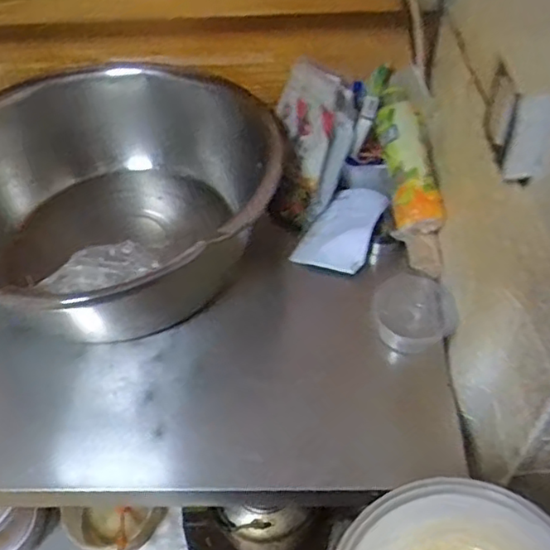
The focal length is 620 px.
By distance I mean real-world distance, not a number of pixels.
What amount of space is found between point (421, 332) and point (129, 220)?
487 mm

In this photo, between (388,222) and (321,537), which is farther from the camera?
(321,537)

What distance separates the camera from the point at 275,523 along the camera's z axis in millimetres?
1113

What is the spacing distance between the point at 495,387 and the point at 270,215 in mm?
447

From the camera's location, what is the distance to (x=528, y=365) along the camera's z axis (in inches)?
23.09

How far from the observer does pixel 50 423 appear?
35.27 inches

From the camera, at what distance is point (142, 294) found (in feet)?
2.66

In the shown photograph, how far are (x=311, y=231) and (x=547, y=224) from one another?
17.16 inches

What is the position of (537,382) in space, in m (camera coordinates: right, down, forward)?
(0.240, 0.098, 0.570)

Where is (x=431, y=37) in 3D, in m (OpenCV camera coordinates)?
(0.191, -0.289, 0.767)

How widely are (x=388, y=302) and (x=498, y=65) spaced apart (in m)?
0.32

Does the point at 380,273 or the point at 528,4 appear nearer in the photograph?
the point at 528,4

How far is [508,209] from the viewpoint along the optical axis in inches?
24.20

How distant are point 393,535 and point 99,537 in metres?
1.00

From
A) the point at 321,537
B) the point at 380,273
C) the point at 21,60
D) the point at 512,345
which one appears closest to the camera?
the point at 512,345

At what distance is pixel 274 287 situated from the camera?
1.05m

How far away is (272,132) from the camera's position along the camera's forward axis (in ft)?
2.89

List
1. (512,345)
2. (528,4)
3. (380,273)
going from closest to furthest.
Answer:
1. (528,4)
2. (512,345)
3. (380,273)

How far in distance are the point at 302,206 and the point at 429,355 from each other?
31.2 cm

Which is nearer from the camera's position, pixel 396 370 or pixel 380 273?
pixel 396 370

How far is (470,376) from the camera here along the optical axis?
728 millimetres

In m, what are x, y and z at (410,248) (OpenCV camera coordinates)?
(0.189, -0.036, 0.871)

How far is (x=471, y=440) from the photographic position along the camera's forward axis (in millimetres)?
751
